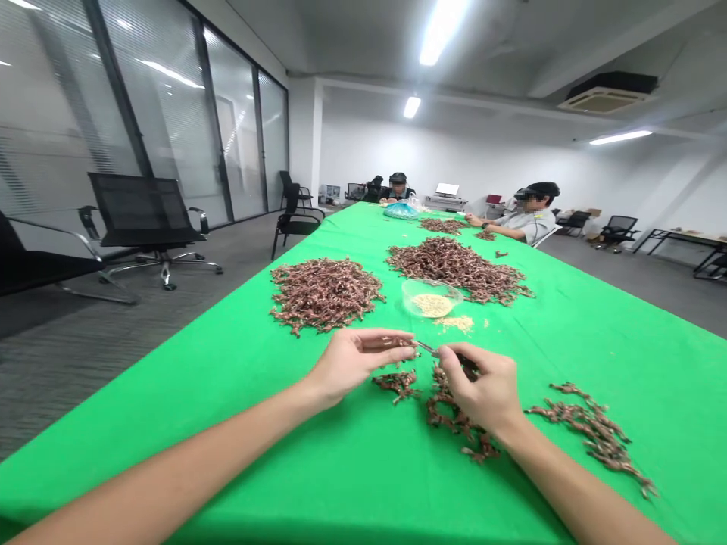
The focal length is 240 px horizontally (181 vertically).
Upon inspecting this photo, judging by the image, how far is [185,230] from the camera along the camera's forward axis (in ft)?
8.305

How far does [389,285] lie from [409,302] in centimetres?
11.5

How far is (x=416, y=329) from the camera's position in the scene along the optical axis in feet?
1.569

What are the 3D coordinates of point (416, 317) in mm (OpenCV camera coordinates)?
(116, 130, 516)

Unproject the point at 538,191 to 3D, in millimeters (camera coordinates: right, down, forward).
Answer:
(1343, -822, 1745)

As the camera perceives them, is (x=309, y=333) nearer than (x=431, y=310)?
Yes

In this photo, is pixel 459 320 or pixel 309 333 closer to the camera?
pixel 309 333

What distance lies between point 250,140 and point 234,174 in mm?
1313

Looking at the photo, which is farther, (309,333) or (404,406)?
(309,333)

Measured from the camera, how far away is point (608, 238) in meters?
6.246

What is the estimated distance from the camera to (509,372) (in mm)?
243

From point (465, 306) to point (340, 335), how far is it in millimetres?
399

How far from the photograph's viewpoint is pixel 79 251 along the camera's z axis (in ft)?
4.271

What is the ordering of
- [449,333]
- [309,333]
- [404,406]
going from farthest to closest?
[449,333] → [309,333] → [404,406]

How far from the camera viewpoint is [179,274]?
204.0 centimetres

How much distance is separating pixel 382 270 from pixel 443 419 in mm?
527

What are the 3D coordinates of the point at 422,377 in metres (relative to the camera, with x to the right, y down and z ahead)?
(0.090, 0.210, 0.358)

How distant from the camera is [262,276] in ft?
2.103

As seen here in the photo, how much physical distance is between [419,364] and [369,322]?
142 mm

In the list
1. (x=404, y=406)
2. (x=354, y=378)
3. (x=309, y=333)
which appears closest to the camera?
(x=354, y=378)

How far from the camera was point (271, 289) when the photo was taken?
56.3cm

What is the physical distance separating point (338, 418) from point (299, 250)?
2.450 ft

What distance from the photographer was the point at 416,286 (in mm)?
648
